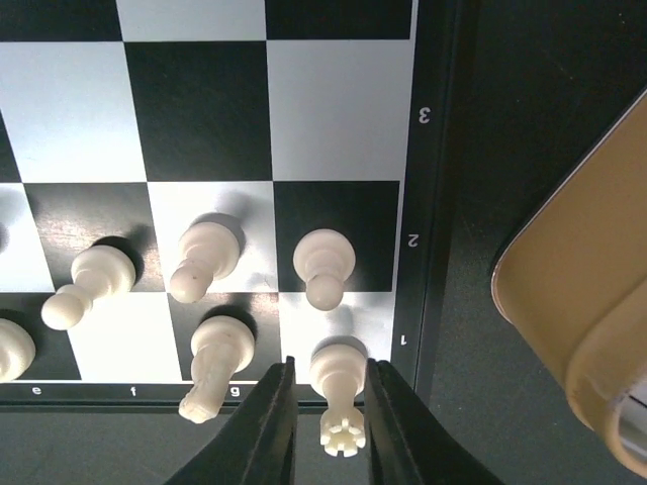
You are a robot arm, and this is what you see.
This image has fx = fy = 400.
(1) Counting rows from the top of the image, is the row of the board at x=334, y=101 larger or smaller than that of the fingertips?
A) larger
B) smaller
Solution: B
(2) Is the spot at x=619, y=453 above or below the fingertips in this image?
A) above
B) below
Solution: B
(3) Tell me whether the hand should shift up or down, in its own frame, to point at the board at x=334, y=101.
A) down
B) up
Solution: B
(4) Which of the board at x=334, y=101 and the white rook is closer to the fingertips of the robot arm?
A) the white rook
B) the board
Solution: A
